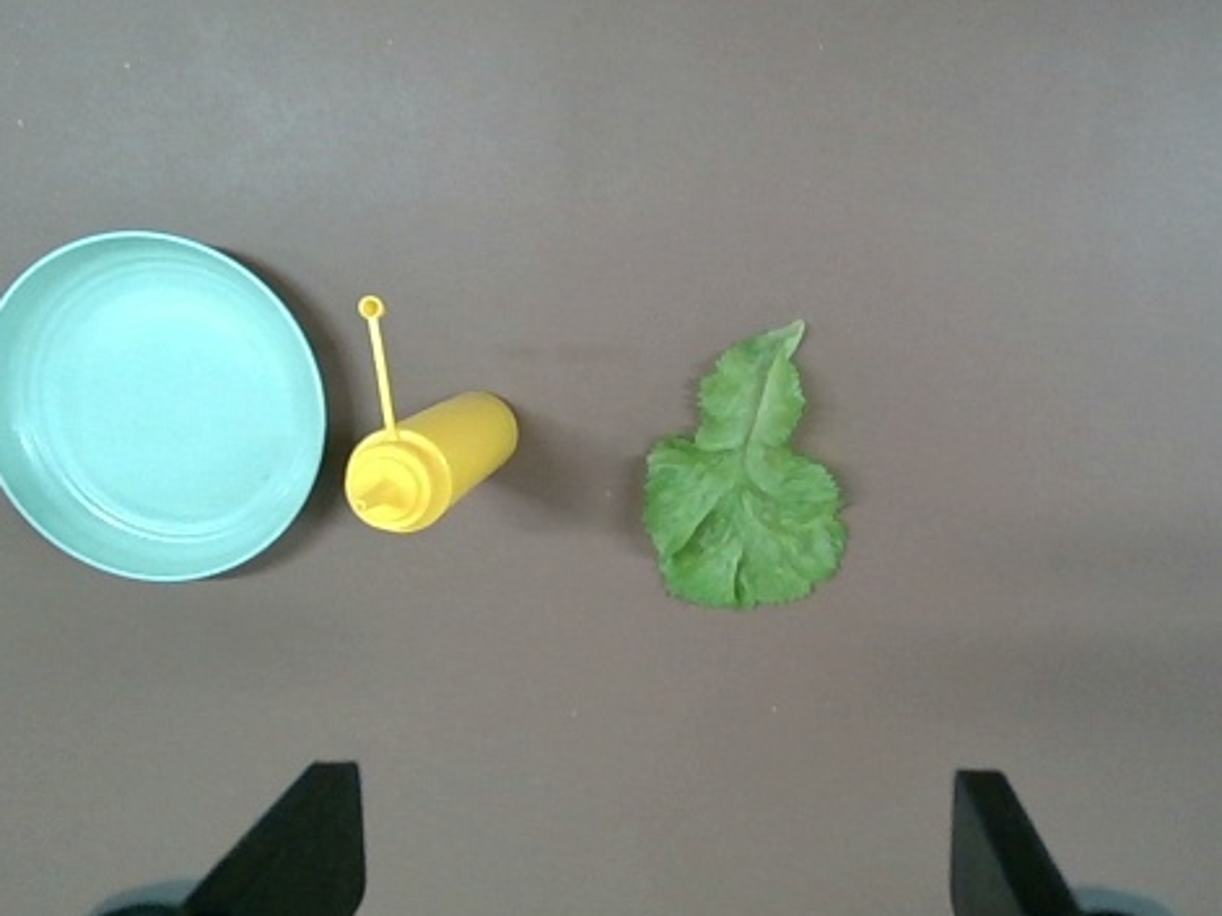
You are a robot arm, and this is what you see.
**Tell me how far into the scene the yellow squeeze bottle sits, measured from the camera.**
About 442mm

**What distance separates the mint-green plate from the camera?**
About 581mm

**Can you tell whether the mint-green plate is broader than 80mm?**
Yes

